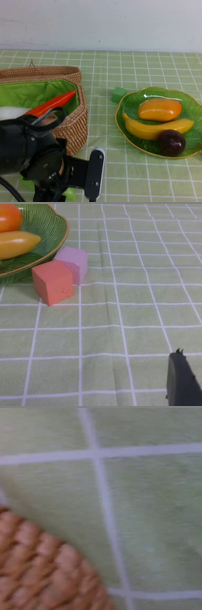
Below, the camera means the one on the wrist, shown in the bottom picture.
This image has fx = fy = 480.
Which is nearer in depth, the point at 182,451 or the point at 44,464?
the point at 182,451
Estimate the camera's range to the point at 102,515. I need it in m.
0.155 metres
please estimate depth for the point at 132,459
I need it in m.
0.143 metres
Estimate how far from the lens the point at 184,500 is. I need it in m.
0.141 metres
